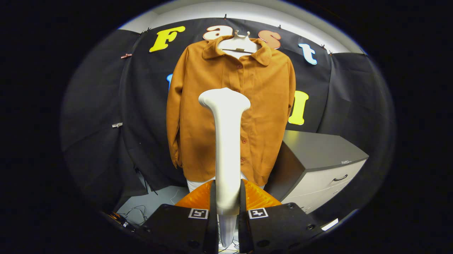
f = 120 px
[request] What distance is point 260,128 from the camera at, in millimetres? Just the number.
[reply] 377
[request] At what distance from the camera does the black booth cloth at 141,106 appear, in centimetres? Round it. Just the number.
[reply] 69
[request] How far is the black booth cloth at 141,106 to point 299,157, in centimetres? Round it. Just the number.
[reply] 101
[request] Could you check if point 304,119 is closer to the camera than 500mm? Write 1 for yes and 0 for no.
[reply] 0
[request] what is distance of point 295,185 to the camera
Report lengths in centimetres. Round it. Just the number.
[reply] 26
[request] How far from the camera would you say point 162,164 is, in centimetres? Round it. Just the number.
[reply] 95
